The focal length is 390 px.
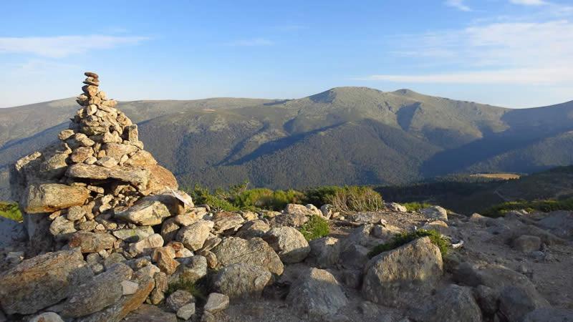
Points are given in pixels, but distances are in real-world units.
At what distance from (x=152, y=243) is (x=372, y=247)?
7039 mm

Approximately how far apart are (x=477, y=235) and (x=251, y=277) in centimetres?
1090

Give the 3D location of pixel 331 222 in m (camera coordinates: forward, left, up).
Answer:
(17.28, -2.00, -2.77)

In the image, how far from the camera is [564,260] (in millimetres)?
13547

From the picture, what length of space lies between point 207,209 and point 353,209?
929 centimetres

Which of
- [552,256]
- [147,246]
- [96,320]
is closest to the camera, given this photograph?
[96,320]

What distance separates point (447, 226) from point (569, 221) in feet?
19.4

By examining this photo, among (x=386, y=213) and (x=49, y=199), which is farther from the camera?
(x=386, y=213)

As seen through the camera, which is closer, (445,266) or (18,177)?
(445,266)

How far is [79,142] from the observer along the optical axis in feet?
44.1

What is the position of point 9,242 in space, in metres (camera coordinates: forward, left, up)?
(13.59, 9.73, -2.88)

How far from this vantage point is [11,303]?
8.55 m

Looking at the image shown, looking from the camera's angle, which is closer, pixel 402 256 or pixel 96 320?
pixel 96 320

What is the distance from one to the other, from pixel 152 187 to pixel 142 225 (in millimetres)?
1895

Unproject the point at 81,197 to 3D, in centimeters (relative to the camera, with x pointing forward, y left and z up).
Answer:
(1238, 657, -116)

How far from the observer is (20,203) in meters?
12.7

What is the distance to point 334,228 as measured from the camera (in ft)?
54.1

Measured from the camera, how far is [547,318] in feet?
26.2

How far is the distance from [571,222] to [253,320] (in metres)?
16.1

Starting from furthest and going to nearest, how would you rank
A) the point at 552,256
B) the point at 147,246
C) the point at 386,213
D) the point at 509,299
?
the point at 386,213 > the point at 552,256 > the point at 147,246 > the point at 509,299

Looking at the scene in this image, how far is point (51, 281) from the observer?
29.3ft

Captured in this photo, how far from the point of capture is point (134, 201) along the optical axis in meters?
12.9

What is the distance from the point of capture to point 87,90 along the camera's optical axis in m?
14.3
